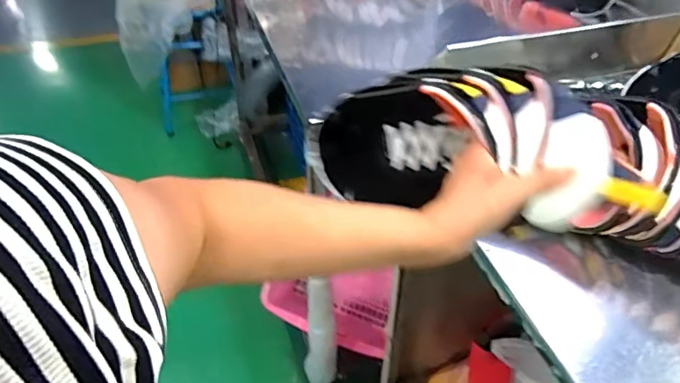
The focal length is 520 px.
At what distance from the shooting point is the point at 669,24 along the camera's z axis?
0.893 meters

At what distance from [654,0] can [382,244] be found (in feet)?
3.573

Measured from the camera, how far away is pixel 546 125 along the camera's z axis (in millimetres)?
421

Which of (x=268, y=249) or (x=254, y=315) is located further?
(x=254, y=315)

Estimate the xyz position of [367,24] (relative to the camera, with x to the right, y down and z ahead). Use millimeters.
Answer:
(149, -901, 2782)

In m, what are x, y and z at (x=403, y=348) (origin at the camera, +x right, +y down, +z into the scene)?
(0.145, 0.358, 1.179)

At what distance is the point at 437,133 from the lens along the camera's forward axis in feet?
1.734

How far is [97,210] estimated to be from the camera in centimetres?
21.2

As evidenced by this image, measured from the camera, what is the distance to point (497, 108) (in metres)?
0.428

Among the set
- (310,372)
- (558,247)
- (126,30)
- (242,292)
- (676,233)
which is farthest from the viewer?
(126,30)

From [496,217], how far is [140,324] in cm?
27.4

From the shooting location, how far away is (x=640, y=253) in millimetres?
581

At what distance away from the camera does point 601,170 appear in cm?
41.4

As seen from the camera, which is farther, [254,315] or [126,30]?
[126,30]

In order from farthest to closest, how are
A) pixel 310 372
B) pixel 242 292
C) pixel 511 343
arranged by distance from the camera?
1. pixel 242 292
2. pixel 310 372
3. pixel 511 343

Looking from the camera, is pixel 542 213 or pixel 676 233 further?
pixel 676 233

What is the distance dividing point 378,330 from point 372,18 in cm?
186.7

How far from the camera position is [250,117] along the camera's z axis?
2.208 metres

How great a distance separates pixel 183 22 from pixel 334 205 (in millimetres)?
1848

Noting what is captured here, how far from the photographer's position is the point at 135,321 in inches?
8.34

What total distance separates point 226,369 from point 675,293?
1.064 metres

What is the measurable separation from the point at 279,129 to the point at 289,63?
30.8cm

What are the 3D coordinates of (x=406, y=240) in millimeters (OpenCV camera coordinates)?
(51, 38, 400)
